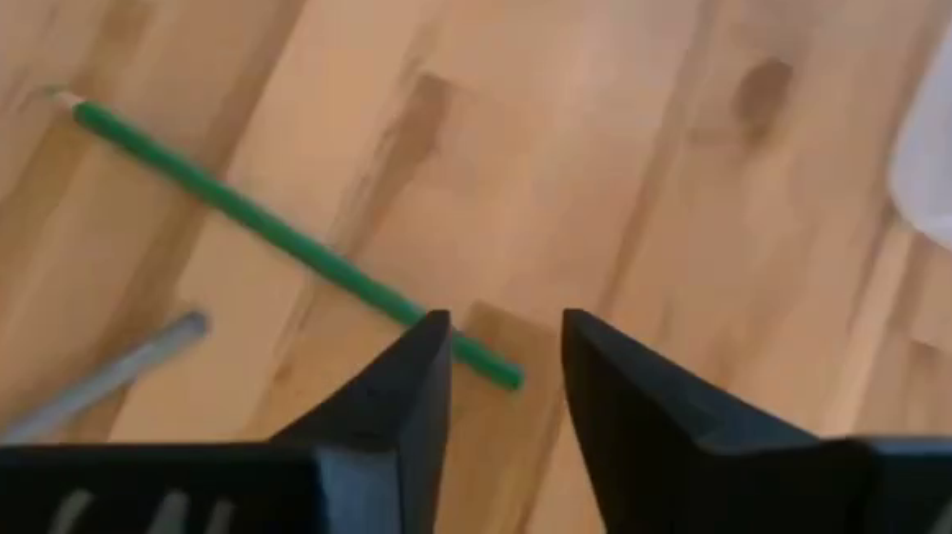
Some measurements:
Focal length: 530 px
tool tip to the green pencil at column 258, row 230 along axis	0.058 m
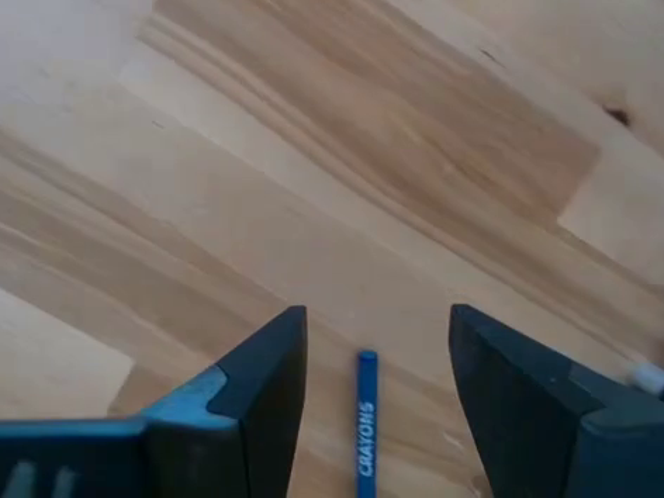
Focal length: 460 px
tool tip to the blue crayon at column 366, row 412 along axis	0.059 m
